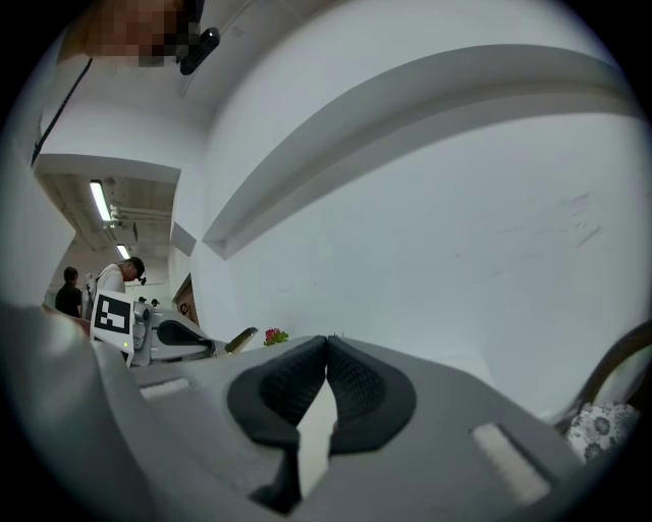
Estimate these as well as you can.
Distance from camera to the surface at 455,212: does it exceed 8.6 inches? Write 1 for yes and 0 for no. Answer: 1
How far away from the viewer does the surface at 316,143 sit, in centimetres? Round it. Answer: 44 centimetres
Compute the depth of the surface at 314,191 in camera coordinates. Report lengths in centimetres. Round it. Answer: 54 centimetres
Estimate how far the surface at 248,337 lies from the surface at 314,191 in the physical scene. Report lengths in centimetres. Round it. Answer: 50 centimetres
